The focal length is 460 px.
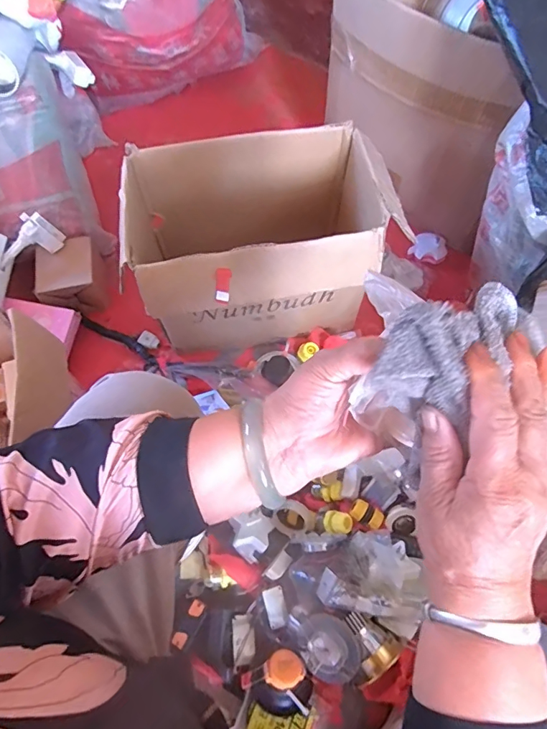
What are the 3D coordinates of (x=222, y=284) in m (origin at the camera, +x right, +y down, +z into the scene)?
(-0.073, -0.113, 0.657)

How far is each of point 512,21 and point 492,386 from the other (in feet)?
1.643

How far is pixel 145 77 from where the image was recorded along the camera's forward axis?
3.437ft

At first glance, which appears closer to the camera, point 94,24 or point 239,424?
point 239,424

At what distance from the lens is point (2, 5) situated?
82.5cm

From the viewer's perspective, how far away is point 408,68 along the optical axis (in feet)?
2.317

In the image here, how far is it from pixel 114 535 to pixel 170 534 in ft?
0.118

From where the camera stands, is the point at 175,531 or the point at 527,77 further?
the point at 527,77

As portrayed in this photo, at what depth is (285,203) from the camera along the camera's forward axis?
854mm

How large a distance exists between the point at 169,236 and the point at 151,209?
87 mm

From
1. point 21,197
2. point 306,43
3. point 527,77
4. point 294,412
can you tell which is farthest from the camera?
point 306,43

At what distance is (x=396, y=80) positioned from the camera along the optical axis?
73.7 centimetres

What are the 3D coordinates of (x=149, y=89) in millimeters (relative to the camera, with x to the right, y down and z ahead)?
(-295, -656, 1106)

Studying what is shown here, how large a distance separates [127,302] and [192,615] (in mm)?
606

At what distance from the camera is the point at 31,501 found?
28.6cm

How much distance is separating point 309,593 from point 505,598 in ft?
1.652

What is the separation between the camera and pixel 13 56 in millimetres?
857

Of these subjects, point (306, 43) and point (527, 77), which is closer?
point (527, 77)

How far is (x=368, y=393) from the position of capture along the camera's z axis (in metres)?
0.301

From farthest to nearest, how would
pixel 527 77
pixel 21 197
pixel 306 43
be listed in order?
pixel 306 43, pixel 21 197, pixel 527 77

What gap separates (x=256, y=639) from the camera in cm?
70.2

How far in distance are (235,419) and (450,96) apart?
66.1 cm

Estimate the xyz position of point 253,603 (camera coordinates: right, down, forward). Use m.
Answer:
(-0.031, 0.375, 0.727)
